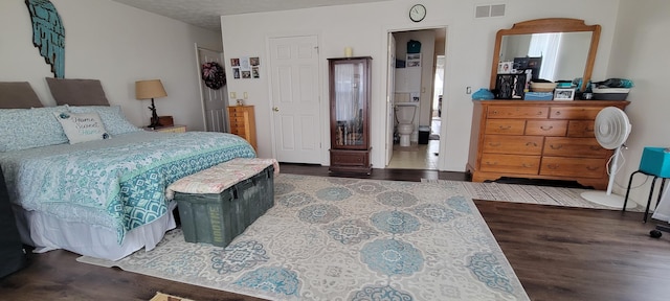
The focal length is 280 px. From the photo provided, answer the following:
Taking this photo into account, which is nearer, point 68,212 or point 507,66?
point 68,212

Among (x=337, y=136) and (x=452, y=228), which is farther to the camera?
(x=337, y=136)

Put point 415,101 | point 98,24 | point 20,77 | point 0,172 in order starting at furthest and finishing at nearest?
point 415,101 > point 98,24 > point 20,77 > point 0,172

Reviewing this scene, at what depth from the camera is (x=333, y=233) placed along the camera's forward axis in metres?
2.27

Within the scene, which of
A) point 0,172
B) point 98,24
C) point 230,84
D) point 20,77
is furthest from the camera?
point 230,84

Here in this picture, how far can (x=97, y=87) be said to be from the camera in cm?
341

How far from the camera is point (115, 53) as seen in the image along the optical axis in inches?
146

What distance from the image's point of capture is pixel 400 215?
2.56 meters

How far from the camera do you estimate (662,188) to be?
2.36 m

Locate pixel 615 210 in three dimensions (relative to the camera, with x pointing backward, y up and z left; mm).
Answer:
(-2648, -575, -2676)

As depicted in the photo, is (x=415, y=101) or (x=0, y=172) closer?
(x=0, y=172)

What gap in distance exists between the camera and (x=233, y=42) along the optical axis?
4410 millimetres

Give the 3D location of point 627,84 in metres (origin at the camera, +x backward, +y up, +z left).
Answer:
(-2.87, 0.69, -3.02)

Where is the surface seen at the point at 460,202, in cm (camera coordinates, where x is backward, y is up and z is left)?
(-286, -53, -129)

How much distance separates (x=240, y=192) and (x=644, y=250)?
3028 mm

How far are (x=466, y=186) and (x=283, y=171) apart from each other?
248 cm

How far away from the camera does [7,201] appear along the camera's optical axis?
177 centimetres

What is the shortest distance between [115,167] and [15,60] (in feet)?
7.61

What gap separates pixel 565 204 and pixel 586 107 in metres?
1.11

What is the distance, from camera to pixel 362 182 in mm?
3537

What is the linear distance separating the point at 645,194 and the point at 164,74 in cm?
622

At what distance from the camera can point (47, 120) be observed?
2549 mm

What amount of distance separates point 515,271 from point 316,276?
4.18 ft
